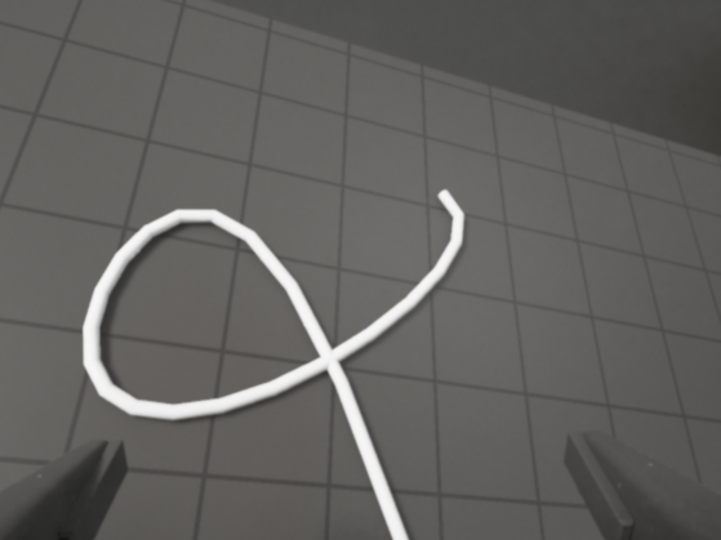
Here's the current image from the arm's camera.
Input: Please verify whether the lens is less than 20 inches from point <323, 512>. Answer yes or no.
Output: yes
Input: Please verify whether the lens is less than 4.1 inches from point <257, 378>. Answer yes or no.
Output: no
Input: Please verify whether the lens is less than 3.7 inches from point <375, 241>. Answer yes or no.
Output: no
Input: Please verify whether the lens is less than 4 inches from point <675, 467>. Answer yes or no.
Output: no
Input: Please verify whether the lens is less than 10 inches from point <111, 174>. Answer yes or no.
Output: yes
Input: Please verify whether the lens is less than 90 inches from point <602, 79>. Answer yes or no.
Output: yes
